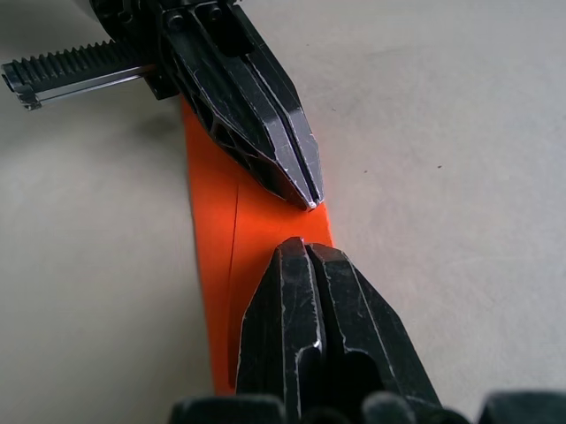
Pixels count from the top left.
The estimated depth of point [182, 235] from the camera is 4.4 inches.
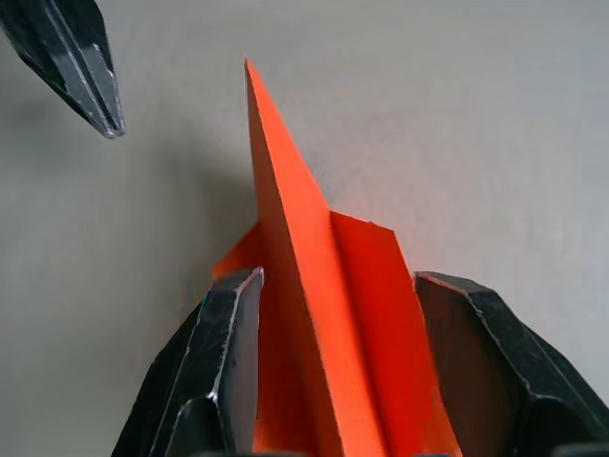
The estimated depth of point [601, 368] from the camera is 5.5 inches.
